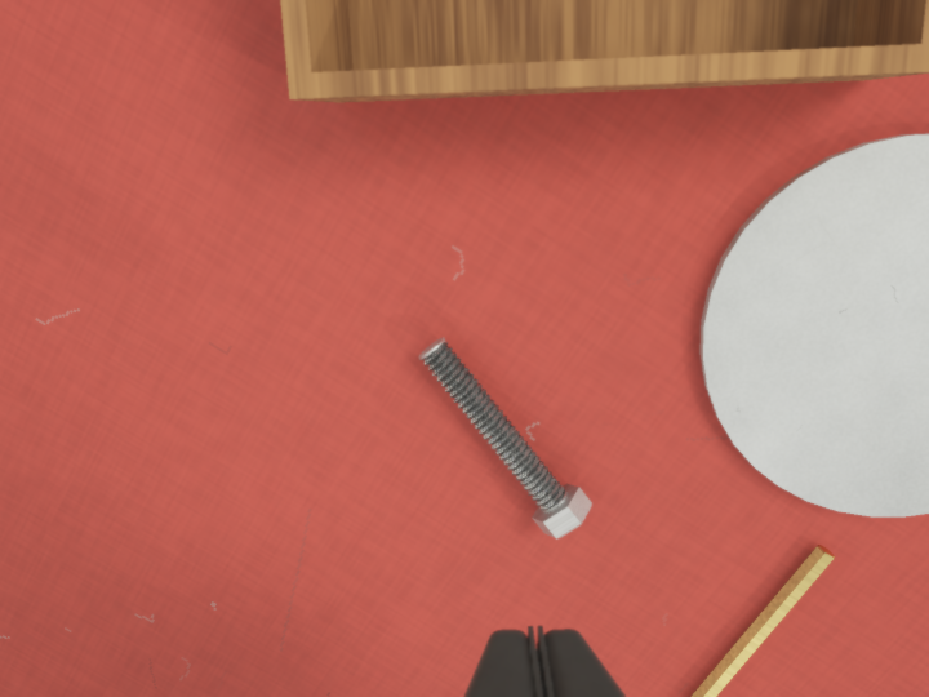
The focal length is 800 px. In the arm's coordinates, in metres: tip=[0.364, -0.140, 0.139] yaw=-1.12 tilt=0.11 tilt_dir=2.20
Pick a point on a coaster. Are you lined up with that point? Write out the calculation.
Coaster: at (831, 332)
Where the gripper would land: (542, 439)
Gap right in the image ≈ 0.064 m
Gap up in the image ≈ 0.030 m
Image right, in the arm's axes = (cos(yaw), sin(yaw)) = (cos(-1.12), sin(-1.12)) = (0.436, -0.900)
Image up, in the arm's axes = (-sin(yaw), cos(yaw)) = (0.900, 0.436)
Move = gap right * image right + gap up * image up = 0.064 * (0.436, -0.900) + 0.030 * (0.900, 0.436) = (0.055, -0.045) m
New position = tip + move = (0.364, -0.140) + (0.055, -0.045) = (0.419, -0.185) m
Length of the move = sqrt(0.055^2 + (-0.045)^2) = 0.071 m
Lined up (within 0.02 m)? 0.071 >= 0.02, so no
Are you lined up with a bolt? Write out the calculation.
Bolt: at (509, 444)
Where the gripper would land: (542, 439)
Gap right in the image ≈ -0.008 m
Gap up in the image ≈ 0.003 m
Image right, in the arm's axes = (cos(yaw), sin(yaw)) = (cos(-1.12), sin(-1.12)) = (0.436, -0.900)
Image up, in the arm's axes = (-sin(yaw), cos(yaw)) = (0.900, 0.436)
Move = gap right * image right + gap up * image up = -0.008 * (0.436, -0.900) + 0.003 * (0.900, 0.436) = (-0.001, 0.009) m
New position = tip + move = (0.364, -0.140) + (-0.001, 0.009) = (0.363, -0.131) m
Length of the move = sqrt((-0.001)^2 + 0.009^2) = 0.009 m
Lined up (within 0.02 m)? 0.009 < 0.02, so yes
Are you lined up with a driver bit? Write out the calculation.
Driver bit: at (765, 622)
Where the gripper would land: (542, 439)
Gap right in the image ≈ 0.057 m
Gap up in the image ≈ -0.045 m
Image right, in the arm's axes = (cos(yaw), sin(yaw)) = (cos(-1.12), sin(-1.12)) = (0.436, -0.900)
Image up, in the arm's axes = (-sin(yaw), cos(yaw)) = (0.900, 0.436)
Move = gap right * image right + gap up * image up = 0.057 * (0.436, -0.900) + (-0.045) * (0.900, 0.436) = (-0.016, -0.071) m
New position = tip + move = (0.364, -0.140) + (-0.016, -0.071) = (0.348, -0.211) m
Length of the move = sqrt((-0.016)^2 + (-0.071)^2) = 0.073 m
Lined up (within 0.02 m)? 0.073 >= 0.02, so no
